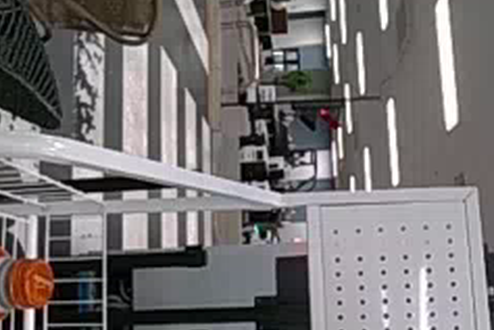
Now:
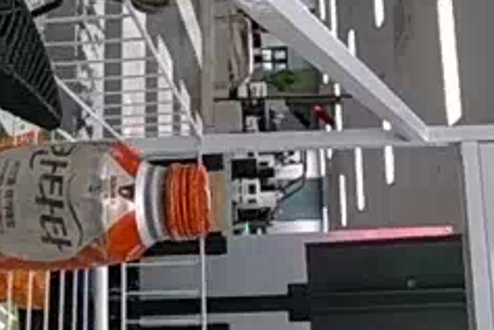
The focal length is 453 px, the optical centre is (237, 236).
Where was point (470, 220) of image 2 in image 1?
[311, 268]
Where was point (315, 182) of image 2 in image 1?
[327, 183]
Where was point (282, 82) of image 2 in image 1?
[294, 83]
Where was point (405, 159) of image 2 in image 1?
[407, 162]
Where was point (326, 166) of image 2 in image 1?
[337, 166]
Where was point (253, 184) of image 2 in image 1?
[262, 187]
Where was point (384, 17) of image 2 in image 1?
[388, 19]
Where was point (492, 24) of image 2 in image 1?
[485, 32]
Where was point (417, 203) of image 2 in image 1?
hidden
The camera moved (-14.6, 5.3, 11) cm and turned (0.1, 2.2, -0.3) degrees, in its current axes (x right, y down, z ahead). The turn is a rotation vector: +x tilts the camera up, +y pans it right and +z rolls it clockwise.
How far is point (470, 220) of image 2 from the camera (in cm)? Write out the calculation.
In image 1: (311, 268)
Lens distortion: small
Without the rotation = (311, 268) rotated by (-0.1, -2.2, 0.3) degrees = (293, 269)
Disparity in x = 293 - 470 = -177 px
Pixels from centre = 293 - 237 = 56 px
Depth = (focal length · move right - pixels from centre · move ahead) / disparity = (453 · (-14.6) - 56 · 11) / (-177) = (-6613.8 - 616) / (-177) = -7229.8 / (-177) = 40.8 cm
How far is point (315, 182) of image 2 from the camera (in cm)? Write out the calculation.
In image 1: (327, 183)
Lens distortion: small
Without the rotation = (327, 183) rotated by (-0.1, -2.2, 0.3) degrees = (309, 185)
Disparity in x = 309 - 315 = -6 px, too small to triangulate
Depth by eye ≈ 919.0 cm
